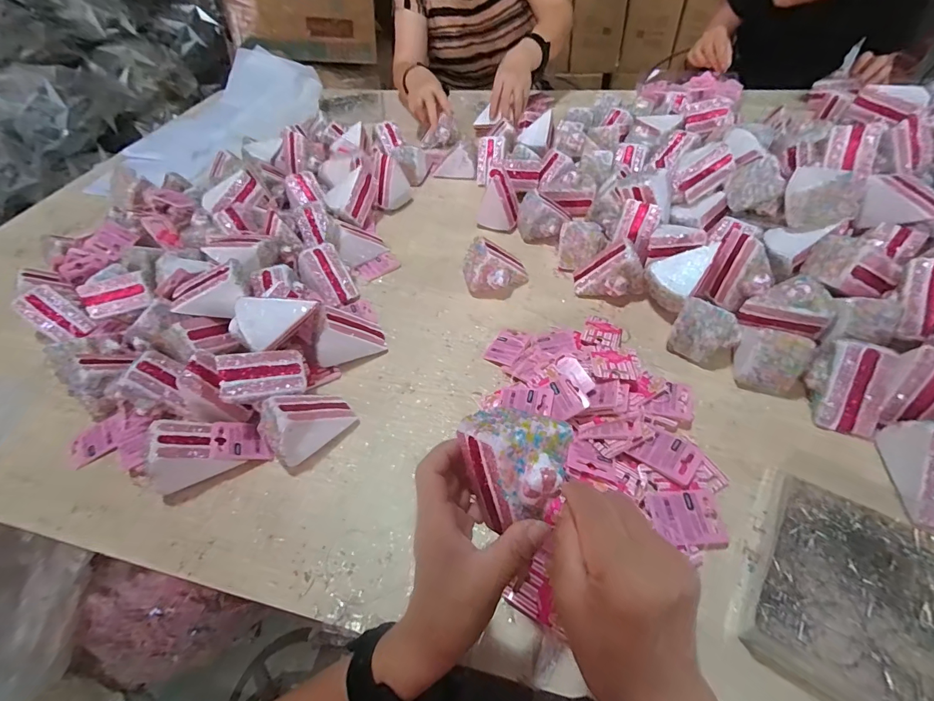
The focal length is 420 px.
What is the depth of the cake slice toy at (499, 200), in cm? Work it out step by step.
Edges: (501, 167), (486, 229)
Physical span: about 10.2 cm
Apparent span = sqrt((501 - 486)^2 + (229 - 167)^2) = 64 px
Distance from the camera = focal length * physical span / apparent span = 420 * 10.2 / 64 = 66.9 cm
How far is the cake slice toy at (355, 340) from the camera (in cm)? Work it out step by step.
Edges: (314, 345), (387, 345)
Physical span: about 9.2 cm
Apparent span = 387 - 314 = 73 px
Distance from the camera = focal length * physical span / apparent span = 420 * 9.2 / 73 = 52.9 cm
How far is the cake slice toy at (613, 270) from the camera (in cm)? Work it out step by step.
Edges: (573, 275), (643, 274)
Physical span: about 9.6 cm
Apparent span = sqrt((643 - 573)^2 + (275 - 274)^2) = 70 px
Distance from the camera = focal length * physical span / apparent span = 420 * 9.6 / 70 = 57.6 cm
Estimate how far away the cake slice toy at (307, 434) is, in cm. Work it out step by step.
Edges: (272, 452), (344, 401)
Physical span: about 9.5 cm
Apparent span = sqrt((344 - 272)^2 + (452 - 401)^2) = 88 px
Distance from the camera = focal length * physical span / apparent span = 420 * 9.5 / 88 = 45.3 cm
